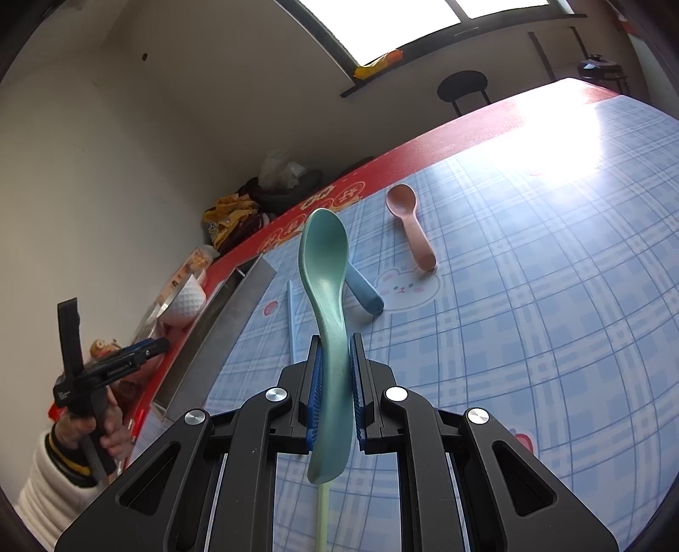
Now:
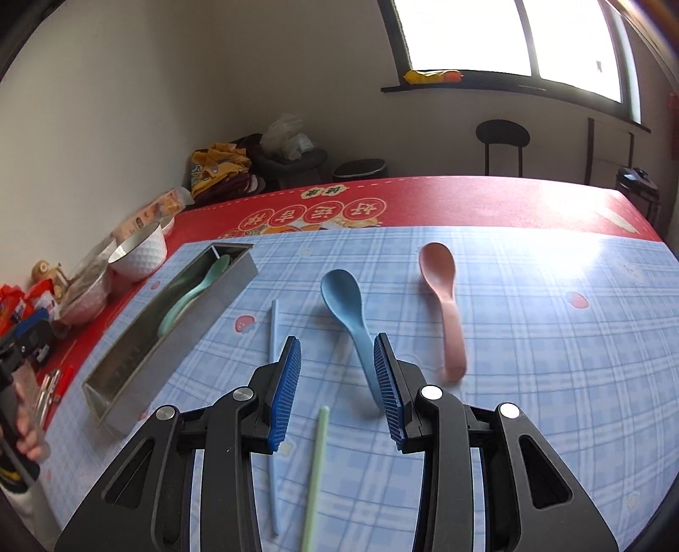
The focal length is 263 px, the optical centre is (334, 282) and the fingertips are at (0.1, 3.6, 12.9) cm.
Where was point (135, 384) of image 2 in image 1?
[191, 378]
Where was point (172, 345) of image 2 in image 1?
[218, 342]
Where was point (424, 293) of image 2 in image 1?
[397, 225]
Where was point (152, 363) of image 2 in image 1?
[202, 358]
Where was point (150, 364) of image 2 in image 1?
[201, 359]
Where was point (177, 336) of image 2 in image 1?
[219, 333]
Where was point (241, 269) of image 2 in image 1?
[260, 271]
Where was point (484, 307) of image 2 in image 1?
[448, 212]
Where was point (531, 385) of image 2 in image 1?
[502, 247]
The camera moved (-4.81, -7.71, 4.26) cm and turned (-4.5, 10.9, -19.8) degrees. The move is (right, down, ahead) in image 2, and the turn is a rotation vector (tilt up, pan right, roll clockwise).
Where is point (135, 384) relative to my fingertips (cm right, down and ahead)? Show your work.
In image 1: (191, 378)
Lens distortion: too large to triangulate
Depth ≈ 18.5 cm
Right of the camera ≈ -19.3 cm
Down from the camera ≈ 9.8 cm
From the fingertips = (right, down, depth) - fingertips = (-19.3, 9.8, 18.5) - (0.1, 3.6, 12.9) = (-19.4, 6.2, 5.6) cm
If I closed now, would that point be between the fingertips? no
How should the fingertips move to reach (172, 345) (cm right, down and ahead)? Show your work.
In image 1: (218, 342)
Lens distortion: too large to triangulate
Depth ≈ 22.7 cm
Right of the camera ≈ -16.6 cm
Down from the camera ≈ 6.5 cm
From the fingertips = (right, down, depth) - fingertips = (-16.6, 6.5, 22.7) - (0.1, 3.6, 12.9) = (-16.7, 2.9, 9.8) cm
If I closed now, would that point be between the fingertips? no
